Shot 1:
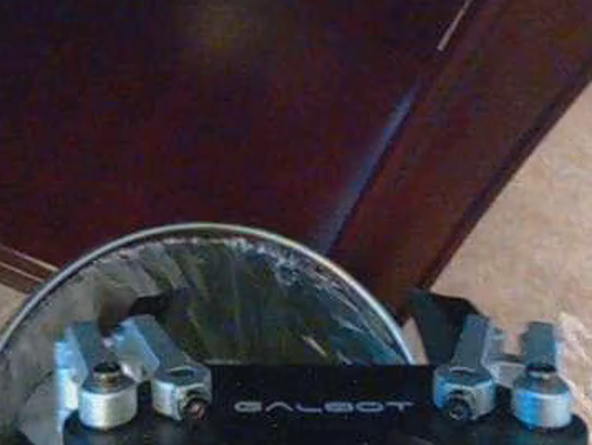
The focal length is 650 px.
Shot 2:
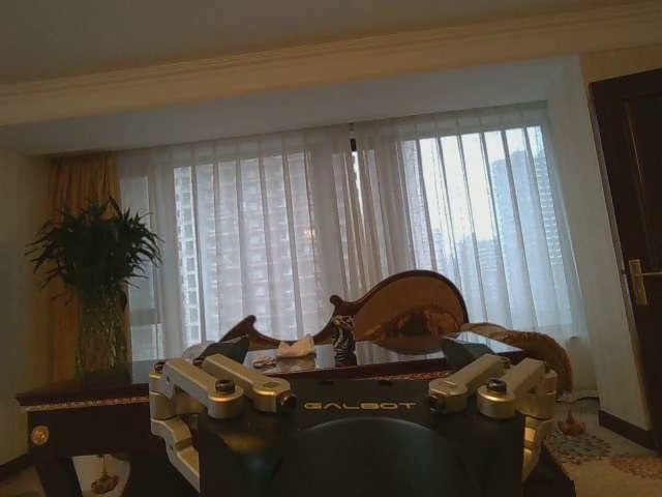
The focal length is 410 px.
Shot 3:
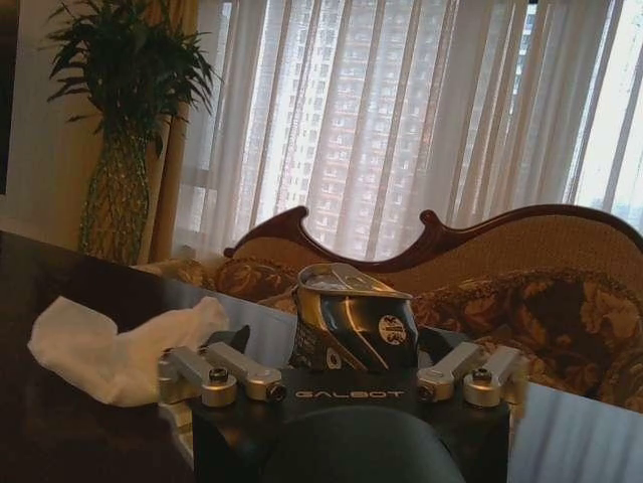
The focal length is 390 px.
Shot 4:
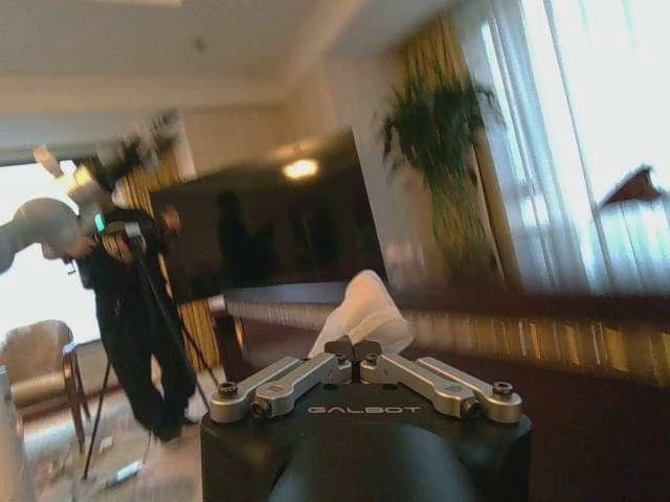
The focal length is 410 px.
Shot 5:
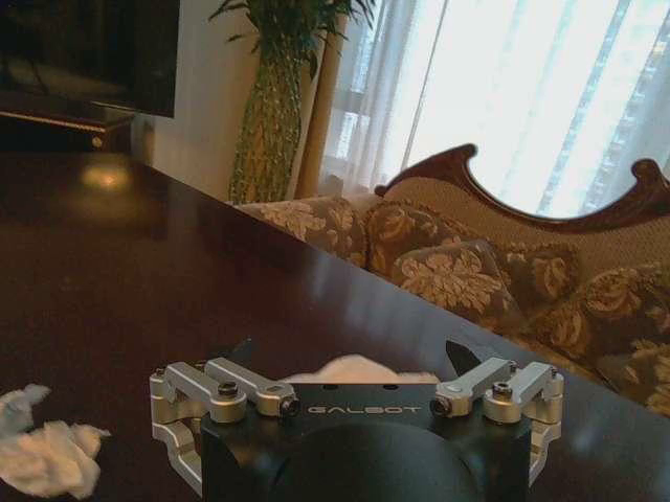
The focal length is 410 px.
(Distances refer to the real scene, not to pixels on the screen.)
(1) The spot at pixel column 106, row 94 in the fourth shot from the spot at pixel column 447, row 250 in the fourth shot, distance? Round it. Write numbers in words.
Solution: Two hundred fifty-nine centimetres.
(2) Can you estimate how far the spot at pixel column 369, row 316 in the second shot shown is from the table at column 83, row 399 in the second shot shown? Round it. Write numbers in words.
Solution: One hundred seventy-one centimetres.
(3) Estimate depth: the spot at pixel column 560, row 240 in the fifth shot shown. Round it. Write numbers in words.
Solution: One hundred thirty centimetres.
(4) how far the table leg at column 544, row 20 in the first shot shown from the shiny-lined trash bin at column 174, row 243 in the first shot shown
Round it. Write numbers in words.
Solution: Twenty-two centimetres.
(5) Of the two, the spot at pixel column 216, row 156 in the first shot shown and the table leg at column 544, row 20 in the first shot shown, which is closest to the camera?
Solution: The table leg at column 544, row 20 in the first shot shown.
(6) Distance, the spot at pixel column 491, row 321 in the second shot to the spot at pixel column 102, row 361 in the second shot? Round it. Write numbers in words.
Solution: Two hundred fifty-nine centimetres.
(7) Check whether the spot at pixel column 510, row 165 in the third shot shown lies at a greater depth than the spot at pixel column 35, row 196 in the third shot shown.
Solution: No.
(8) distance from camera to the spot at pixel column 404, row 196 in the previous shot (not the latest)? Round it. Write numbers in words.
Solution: Three hundred twelve centimetres.
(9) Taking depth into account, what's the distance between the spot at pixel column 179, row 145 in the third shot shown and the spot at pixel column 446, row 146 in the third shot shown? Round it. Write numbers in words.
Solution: One hundred sixty-two centimetres.
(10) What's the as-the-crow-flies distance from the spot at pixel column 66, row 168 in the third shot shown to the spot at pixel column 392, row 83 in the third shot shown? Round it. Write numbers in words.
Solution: Two hundred two centimetres.
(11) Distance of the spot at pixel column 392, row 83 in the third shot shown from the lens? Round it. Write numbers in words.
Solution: Two hundred eleven centimetres.
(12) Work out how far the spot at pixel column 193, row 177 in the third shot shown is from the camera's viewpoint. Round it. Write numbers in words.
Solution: Two hundred fifty-nine centimetres.
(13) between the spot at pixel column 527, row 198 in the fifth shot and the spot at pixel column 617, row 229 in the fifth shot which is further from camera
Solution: The spot at pixel column 527, row 198 in the fifth shot.
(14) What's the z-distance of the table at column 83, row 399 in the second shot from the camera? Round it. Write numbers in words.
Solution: Ninety-five centimetres.
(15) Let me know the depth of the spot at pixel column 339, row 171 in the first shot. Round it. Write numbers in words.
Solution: Sixty-eight centimetres.
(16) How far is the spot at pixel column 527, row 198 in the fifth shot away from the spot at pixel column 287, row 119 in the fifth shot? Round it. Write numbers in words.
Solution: One hundred eighteen centimetres.
